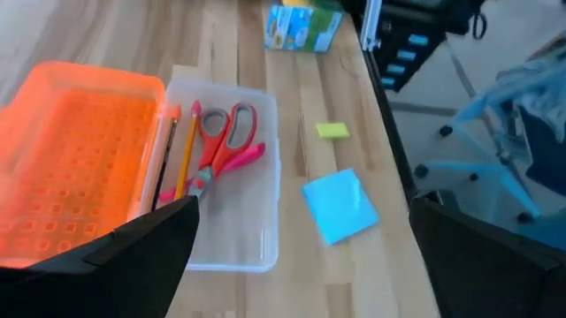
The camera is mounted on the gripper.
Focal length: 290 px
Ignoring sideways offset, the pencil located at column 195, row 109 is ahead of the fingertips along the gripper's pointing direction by 26.0 centimetres.
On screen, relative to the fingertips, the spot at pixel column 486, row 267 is lower.
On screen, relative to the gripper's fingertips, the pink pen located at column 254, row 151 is higher.
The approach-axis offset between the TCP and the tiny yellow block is 30.2 centimetres.
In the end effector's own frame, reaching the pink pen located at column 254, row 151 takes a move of 4.8 centimetres to the left, 5.0 centimetres down and 23.1 centimetres forward.
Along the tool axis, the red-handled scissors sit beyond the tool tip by 23.9 centimetres.
